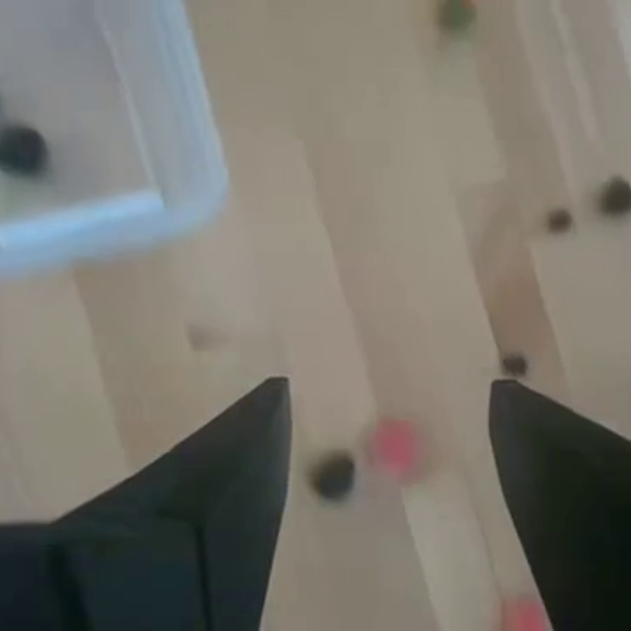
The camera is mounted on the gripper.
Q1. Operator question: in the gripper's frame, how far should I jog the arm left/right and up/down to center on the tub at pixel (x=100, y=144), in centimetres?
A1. 13.8 centimetres left, 3.5 centimetres up.

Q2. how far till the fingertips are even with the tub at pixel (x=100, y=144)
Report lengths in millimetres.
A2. Approx. 205 millimetres.

